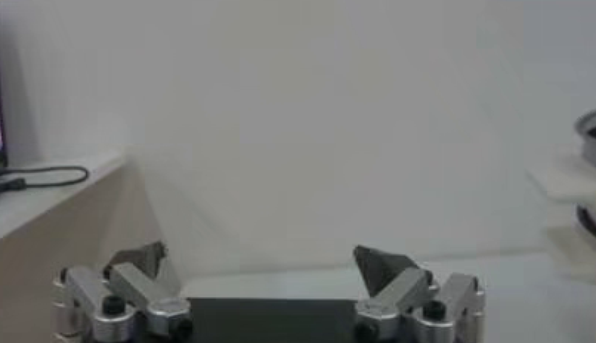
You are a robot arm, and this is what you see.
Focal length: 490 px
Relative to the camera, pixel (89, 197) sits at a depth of 72 centimeters.
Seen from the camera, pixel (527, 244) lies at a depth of 71 centimeters.
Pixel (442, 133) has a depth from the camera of 68 centimeters.
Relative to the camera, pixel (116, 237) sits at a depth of 73 centimeters.
